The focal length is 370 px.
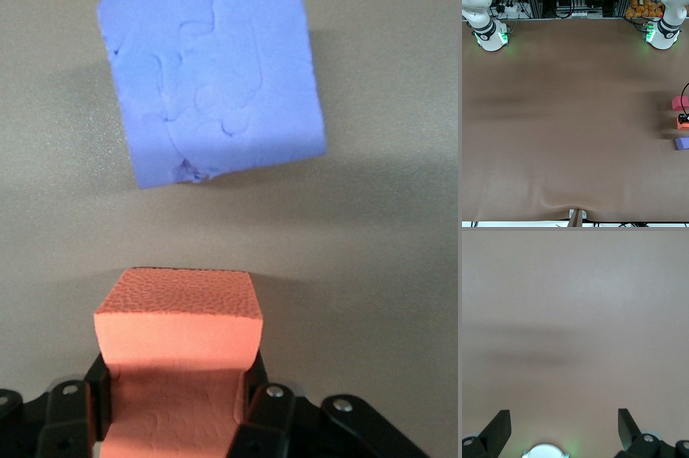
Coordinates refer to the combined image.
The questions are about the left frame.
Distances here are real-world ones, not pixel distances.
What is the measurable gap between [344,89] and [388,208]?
5.8cm

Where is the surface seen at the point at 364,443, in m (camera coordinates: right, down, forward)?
(0.034, 0.054, 0.094)

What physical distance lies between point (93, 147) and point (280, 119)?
0.325ft

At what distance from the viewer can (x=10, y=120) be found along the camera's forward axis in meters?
0.170

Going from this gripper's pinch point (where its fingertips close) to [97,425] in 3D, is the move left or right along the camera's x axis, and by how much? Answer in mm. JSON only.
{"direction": "left", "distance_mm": 23}

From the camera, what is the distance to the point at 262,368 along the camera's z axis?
0.135 meters

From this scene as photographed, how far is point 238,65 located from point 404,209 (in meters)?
0.111

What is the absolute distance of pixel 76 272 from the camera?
7.18 inches

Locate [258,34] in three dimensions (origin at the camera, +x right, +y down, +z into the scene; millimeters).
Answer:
(9, -57, 110)

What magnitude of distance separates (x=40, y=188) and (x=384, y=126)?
0.164 meters

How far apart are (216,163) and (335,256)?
92 mm

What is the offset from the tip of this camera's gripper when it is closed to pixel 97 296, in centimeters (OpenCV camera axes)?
(-4.7, -3.0, 2.2)

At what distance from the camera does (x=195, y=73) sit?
0.365 ft

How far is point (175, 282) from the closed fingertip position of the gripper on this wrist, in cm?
4.1

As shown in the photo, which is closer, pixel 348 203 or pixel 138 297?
pixel 138 297

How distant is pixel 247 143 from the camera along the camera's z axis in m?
0.115

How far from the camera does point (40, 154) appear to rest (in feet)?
0.566

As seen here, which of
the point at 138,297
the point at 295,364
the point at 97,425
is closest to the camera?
the point at 97,425

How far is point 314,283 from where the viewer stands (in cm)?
18.4

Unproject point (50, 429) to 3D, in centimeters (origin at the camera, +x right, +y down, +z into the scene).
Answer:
(-4.3, 4.9, 8.6)

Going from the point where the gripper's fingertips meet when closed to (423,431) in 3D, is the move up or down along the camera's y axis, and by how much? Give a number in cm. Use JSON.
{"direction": "down", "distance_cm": 4.2}

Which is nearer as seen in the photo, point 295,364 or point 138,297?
point 138,297

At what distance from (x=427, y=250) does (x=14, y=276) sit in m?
0.205

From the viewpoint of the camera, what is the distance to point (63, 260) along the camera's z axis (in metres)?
0.181

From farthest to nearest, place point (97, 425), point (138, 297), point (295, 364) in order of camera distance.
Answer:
point (295, 364)
point (138, 297)
point (97, 425)

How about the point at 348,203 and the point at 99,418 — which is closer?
the point at 99,418

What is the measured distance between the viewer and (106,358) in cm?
12.9
